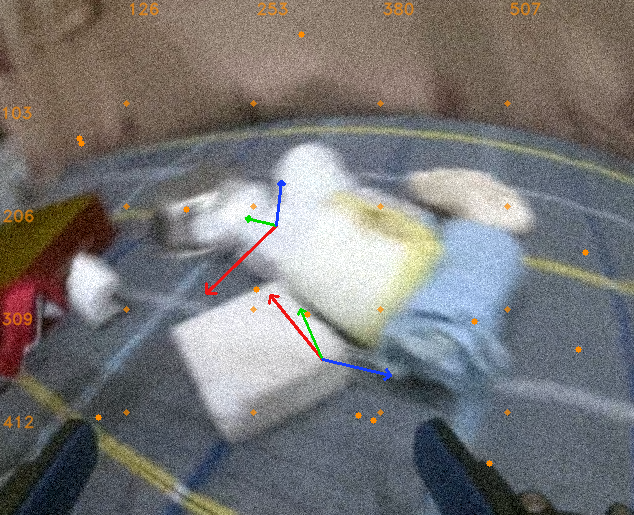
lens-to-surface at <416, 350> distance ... 6.2 inches.
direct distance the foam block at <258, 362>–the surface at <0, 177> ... 42.3 inches.
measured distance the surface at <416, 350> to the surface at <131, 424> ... 6.3 inches.
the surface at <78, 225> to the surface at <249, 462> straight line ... 11.2 inches.
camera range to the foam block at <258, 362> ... 6.9 inches.
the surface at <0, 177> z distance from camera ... 30.3 inches.
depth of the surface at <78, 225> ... 12.3 inches.
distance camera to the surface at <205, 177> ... 14.0 inches.
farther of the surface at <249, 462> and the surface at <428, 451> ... The surface at <249, 462>.
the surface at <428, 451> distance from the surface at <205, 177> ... 12.9 inches.
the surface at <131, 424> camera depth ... 7.1 inches.
